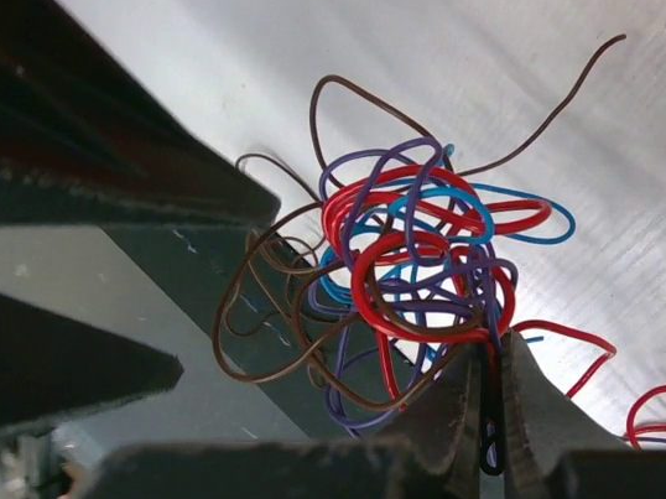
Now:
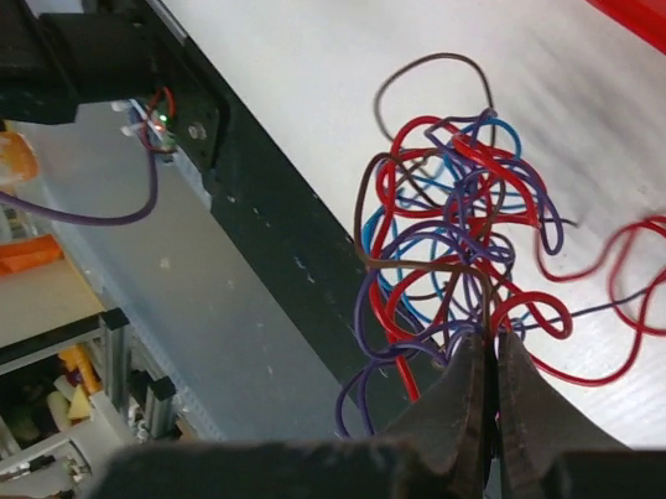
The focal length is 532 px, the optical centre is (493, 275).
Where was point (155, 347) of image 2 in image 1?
hidden
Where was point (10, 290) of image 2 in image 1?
out of view
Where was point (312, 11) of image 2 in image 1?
out of view
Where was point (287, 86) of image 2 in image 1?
[136, 19]
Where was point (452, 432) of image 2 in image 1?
on the gripper
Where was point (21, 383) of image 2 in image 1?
out of view
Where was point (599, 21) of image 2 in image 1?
out of view
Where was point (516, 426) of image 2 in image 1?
on the gripper
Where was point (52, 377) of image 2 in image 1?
out of view
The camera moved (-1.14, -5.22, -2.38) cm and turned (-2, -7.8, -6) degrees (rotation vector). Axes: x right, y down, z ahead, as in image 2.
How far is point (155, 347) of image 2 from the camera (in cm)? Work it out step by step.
Match in image 1: hidden, so can't triangulate
Depth by eye ≈ 72.1 cm
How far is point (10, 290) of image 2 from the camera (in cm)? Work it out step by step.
Match in image 1: out of view, so can't triangulate
Depth by eye ≈ 246.7 cm
